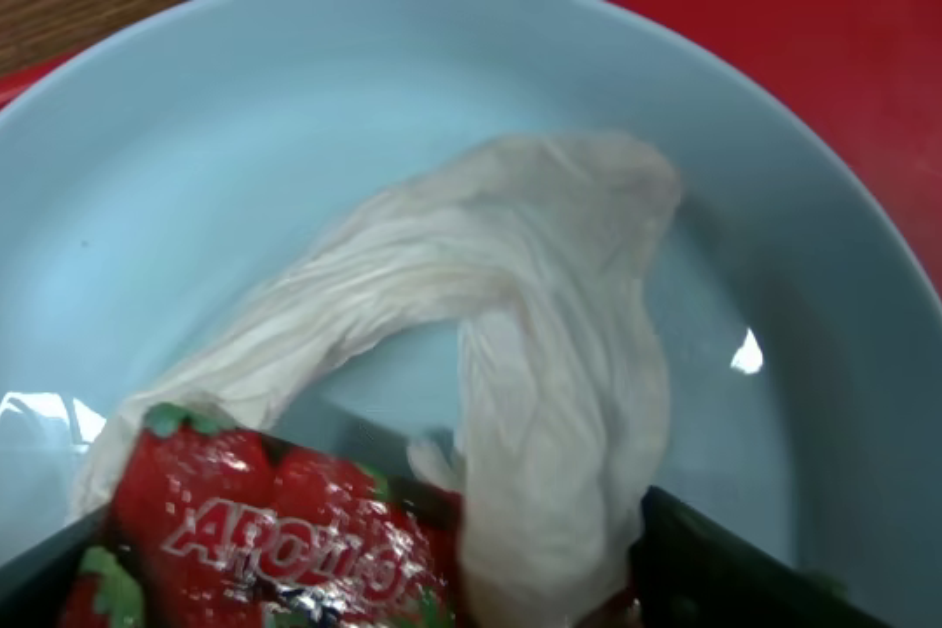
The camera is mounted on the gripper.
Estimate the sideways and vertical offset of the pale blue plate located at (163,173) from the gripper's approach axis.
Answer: left by 1.6 in / up by 2.0 in
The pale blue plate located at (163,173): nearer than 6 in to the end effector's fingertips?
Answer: yes
